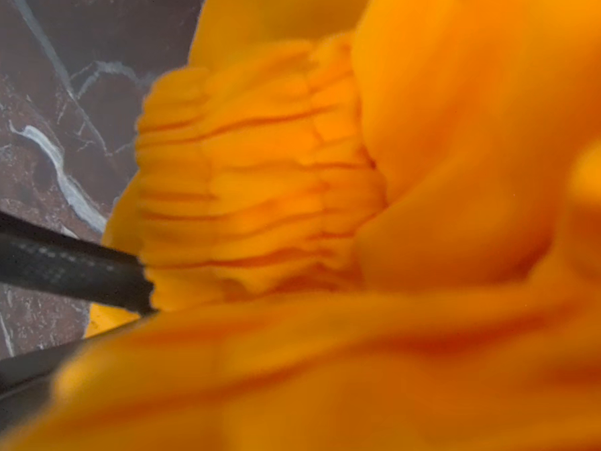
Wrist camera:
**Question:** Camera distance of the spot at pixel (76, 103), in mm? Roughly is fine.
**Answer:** 189

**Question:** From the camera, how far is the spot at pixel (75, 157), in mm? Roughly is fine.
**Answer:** 196

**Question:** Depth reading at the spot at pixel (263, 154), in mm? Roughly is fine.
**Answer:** 74

